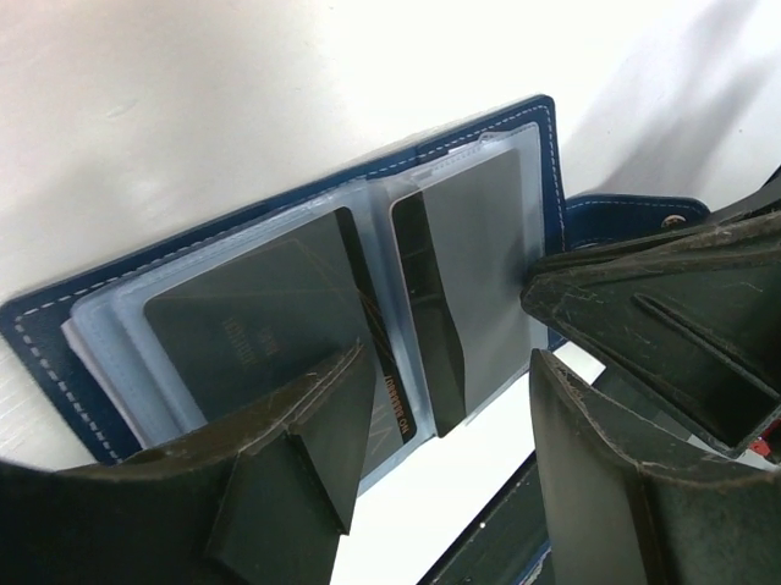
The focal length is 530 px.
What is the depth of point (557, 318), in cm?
17.4
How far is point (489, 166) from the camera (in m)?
0.16
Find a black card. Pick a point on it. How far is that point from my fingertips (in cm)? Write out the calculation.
Where the fingertips would meet: at (447, 357), depth ≈ 14.9 cm
Black card: at (253, 321), depth ≈ 12.8 cm
Ahead = object depth - fingertip depth = 12.8 - 14.9 = -2.1 cm
Right of the fingertips ≈ -4.6 cm
Down from the fingertips ≈ -1.1 cm
Distance = sqrt(ahead^2 + right^2 + down^2) = sqrt((-2.1)^2 + (-4.6)^2 + (-1.1)^2) = 5.2 cm
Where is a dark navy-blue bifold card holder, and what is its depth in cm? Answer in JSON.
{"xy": [473, 144], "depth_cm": 15.6}
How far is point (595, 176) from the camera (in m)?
0.21
